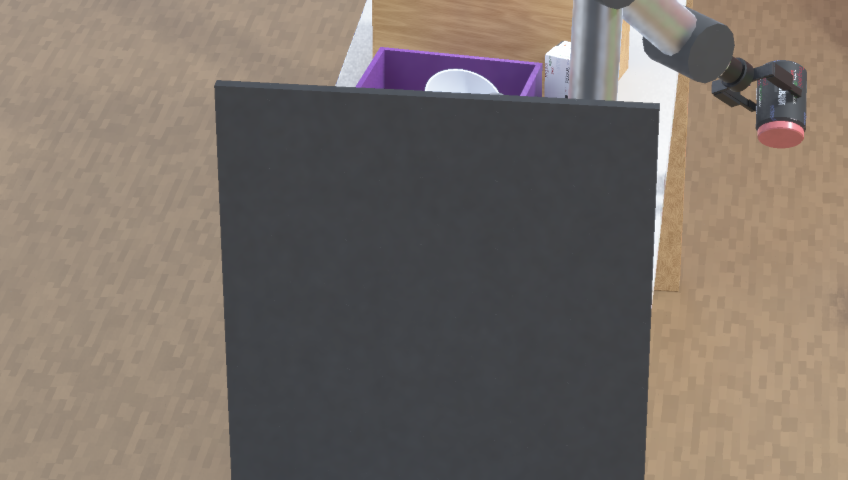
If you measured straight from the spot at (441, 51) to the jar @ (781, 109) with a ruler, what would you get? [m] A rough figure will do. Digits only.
0.7
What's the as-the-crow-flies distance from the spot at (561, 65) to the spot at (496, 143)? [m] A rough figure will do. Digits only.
0.8
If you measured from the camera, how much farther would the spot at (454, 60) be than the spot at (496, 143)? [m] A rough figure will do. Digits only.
0.9
